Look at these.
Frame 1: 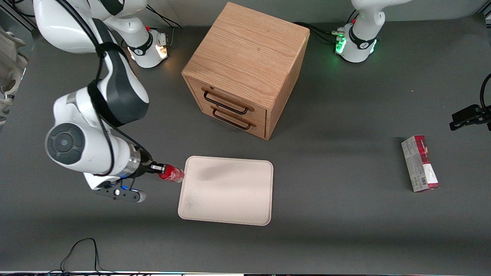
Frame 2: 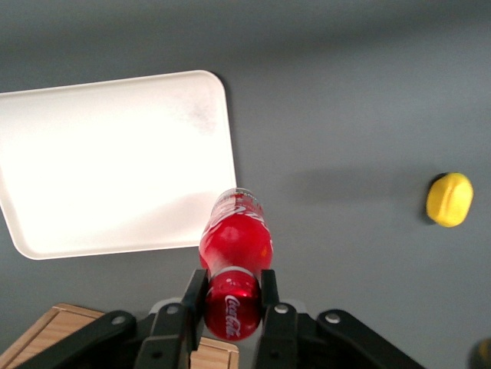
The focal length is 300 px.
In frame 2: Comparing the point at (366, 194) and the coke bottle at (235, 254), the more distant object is the point at (366, 194).
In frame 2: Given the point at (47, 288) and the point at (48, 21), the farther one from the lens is the point at (47, 288).
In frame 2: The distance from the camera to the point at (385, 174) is 454 mm.
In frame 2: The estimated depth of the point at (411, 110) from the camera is 429 mm.
